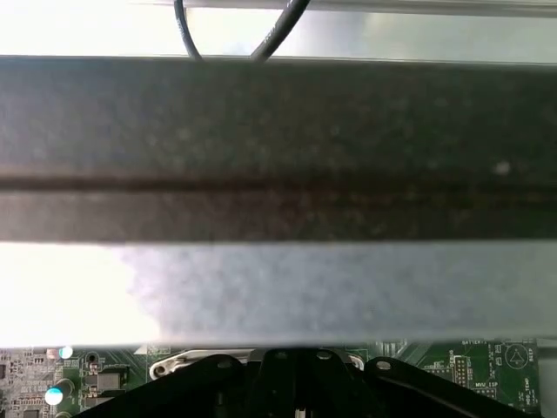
(1) The surface at [529, 21] closer than 100 millimetres to the lens?
A: No
B: Yes
Solution: A
(2) Seen from the camera, which is farther off, the surface at [26, 397] or the surface at [140, 16]?
A: the surface at [140, 16]
B: the surface at [26, 397]
Solution: A
(3) Estimate depth: the surface at [69, 387].
A: 111 millimetres
B: 161 millimetres
C: 76 millimetres
Solution: B
